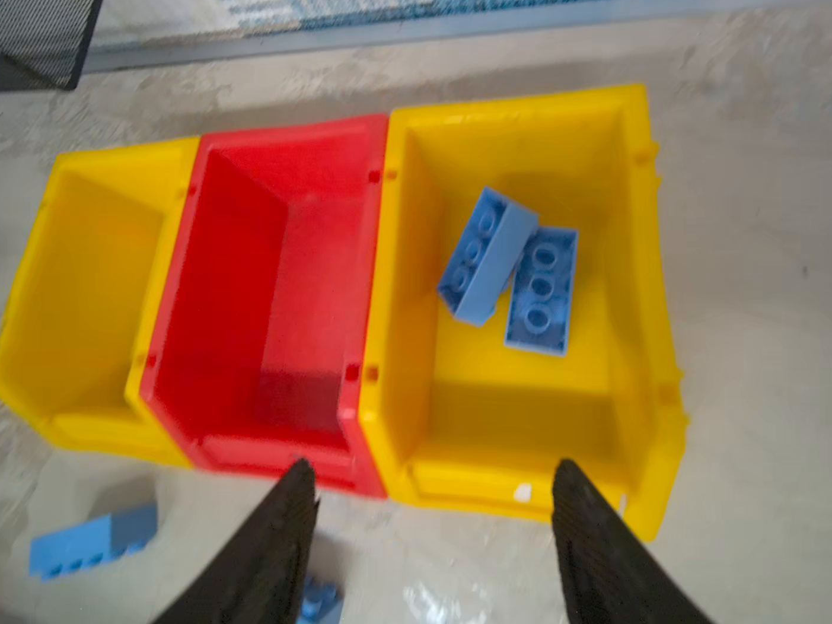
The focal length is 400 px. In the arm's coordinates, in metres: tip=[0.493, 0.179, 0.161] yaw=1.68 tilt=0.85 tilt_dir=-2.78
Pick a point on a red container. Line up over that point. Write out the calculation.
Red container: pixel (252, 375)
Where the gripper would land: (491, 459)
Gap right in the picture ≈ -0.160 m
Gap up in the picture ≈ 0.040 m
Picture right, in the arm's axes = (cos(yaw), sin(yaw)) = (cos(1.68), sin(1.68)) = (-0.109, 0.994)
Picture up, in the arm's axes = (-sin(yaw), cos(yaw)) = (-0.994, -0.109)
Move = gap right × picture right + gap up × picture up = -0.160 × (-0.109, 0.994) + 0.040 × (-0.994, -0.109) = (-0.022, -0.163) m
Goal = tip + move = (0.493, 0.179) + (-0.022, -0.163) = (0.471, 0.016) m
Length of the move = √((-0.022)² + (-0.163)²) = 0.164 m
Lined up before moving (within 0.02 m)? 0.164 ≥ 0.02, so no
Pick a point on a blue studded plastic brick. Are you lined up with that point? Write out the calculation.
Blue studded plastic brick: pixel (501, 225)
Where the gripper would land: (491, 459)
Gap right in the picture ≈ 0.011 m
Gap up in the picture ≈ 0.102 m
Picture right, in the arm's axes = (cos(yaw), sin(yaw)) = (cos(1.68), sin(1.68)) = (-0.109, 0.994)
Picture up, in the arm's axes = (-sin(yaw), cos(yaw)) = (-0.994, -0.109)
Move = gap right × picture right + gap up × picture up = 0.011 × (-0.109, 0.994) + 0.102 × (-0.994, -0.109) = (-0.103, 0.000) m
Goal = tip + move = (0.493, 0.179) + (-0.103, 0.000) = (0.390, 0.179) m
Length of the move = √((-0.103)² + 0.000²) = 0.103 m
Lined up (within 0.02 m)? 0.103 ≥ 0.02, so no
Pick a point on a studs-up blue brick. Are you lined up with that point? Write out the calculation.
Studs-up blue brick: pixel (114, 536)
Where the gripper would land: (491, 459)
Gap right in the picture ≈ -0.235 m
Gap up in the picture ≈ -0.050 m
Picture right, in the arm's axes = (cos(yaw), sin(yaw)) = (cos(1.68), sin(1.68)) = (-0.109, 0.994)
Picture up, in the arm's axes = (-sin(yaw), cos(yaw)) = (-0.994, -0.109)
Move = gap right × picture right + gap up × picture up = -0.235 × (-0.109, 0.994) + (-0.050) × (-0.994, -0.109) = (0.075, -0.228) m
Goal = tip + move = (0.493, 0.179) + (0.075, -0.228) = (0.568, -0.049) m
Length of the move = √(0.075² + (-0.228)²) = 0.240 m
Lined up (within 0.02 m)? 0.240 ≥ 0.02, so no
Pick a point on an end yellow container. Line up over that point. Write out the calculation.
End yellow container: pixel (477, 412)
Where the gripper would land: (491, 459)
Gap right in the picture ≈ -0.012 m
Gap up in the picture ≈ 0.019 m
Picture right, in the arm's axes = (cos(yaw), sin(yaw)) = (cos(1.68), sin(1.68)) = (-0.109, 0.994)
Picture up, in the arm's axes = (-sin(yaw), cos(yaw)) = (-0.994, -0.109)
Move = gap right × picture right + gap up × picture up = -0.012 × (-0.109, 0.994) + 0.019 × (-0.994, -0.109) = (-0.018, -0.014) m
Goal = tip + move = (0.493, 0.179) + (-0.018, -0.014) = (0.475, 0.165) m
Length of the move = √((-0.018)² + (-0.014)²) = 0.023 m
Lined up before moving (within 0.02 m)? 0.023 ≥ 0.02, so no
